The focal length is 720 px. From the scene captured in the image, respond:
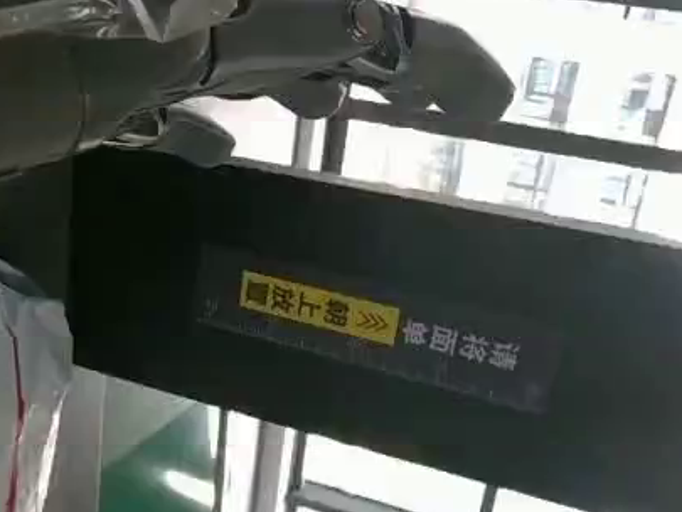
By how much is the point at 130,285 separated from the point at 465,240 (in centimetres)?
20.7

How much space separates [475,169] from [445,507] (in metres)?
1.271

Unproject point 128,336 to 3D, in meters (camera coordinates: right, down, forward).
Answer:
(-0.133, 0.051, 0.450)

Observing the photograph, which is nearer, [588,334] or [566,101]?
[588,334]

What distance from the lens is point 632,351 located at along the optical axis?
36.2cm

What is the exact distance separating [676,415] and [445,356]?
0.119m

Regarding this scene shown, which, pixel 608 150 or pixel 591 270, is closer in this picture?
pixel 591 270

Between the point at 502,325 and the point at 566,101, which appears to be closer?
the point at 502,325

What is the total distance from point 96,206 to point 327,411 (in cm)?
18.9

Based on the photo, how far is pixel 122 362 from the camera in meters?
0.455

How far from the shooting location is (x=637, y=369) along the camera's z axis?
0.362 m

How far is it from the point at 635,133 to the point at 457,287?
6.904ft

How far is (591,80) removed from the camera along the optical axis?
224.8 cm

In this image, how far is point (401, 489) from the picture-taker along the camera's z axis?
9.018 feet

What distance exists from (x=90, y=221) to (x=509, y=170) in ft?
7.310

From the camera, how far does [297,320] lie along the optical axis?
1.356 feet

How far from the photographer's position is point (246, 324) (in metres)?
0.423

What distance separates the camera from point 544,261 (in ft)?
1.209

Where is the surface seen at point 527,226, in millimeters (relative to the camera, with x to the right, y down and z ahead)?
(95, -15, 368)

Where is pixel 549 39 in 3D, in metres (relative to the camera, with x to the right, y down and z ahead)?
(0.639, -0.662, 2.245)

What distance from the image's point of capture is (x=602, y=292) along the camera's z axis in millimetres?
362
